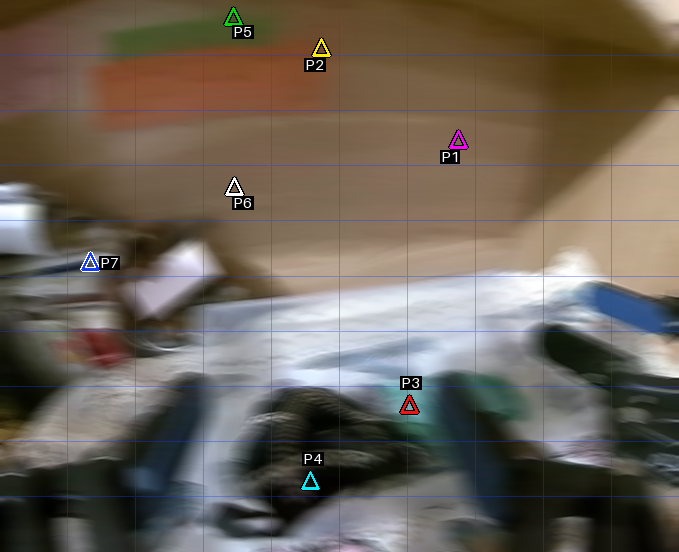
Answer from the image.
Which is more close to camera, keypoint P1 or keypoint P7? Keypoint P7.
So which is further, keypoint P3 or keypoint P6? Keypoint P6.
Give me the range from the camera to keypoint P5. 233 millimetres.
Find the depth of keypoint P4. 134 millimetres.
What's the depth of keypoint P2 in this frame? 275 millimetres.
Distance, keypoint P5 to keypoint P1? 270 millimetres.
